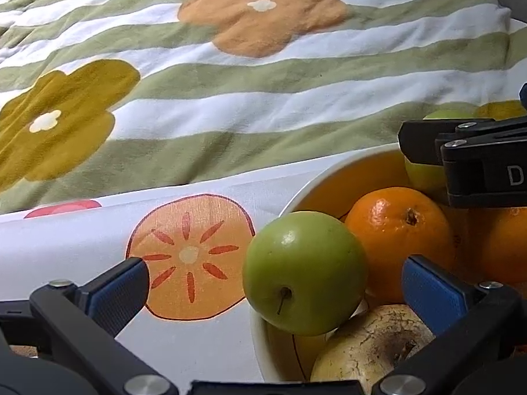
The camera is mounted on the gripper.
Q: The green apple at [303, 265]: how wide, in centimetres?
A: Approx. 5.2 centimetres.
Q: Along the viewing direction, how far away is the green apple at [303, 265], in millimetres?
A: Approx. 167 millimetres.
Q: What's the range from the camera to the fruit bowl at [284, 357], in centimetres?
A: Approx. 18.4 centimetres.
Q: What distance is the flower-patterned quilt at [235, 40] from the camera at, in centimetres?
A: Approx. 66.8 centimetres.
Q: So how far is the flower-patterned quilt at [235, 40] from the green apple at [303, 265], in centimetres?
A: Approx. 55.9 centimetres.
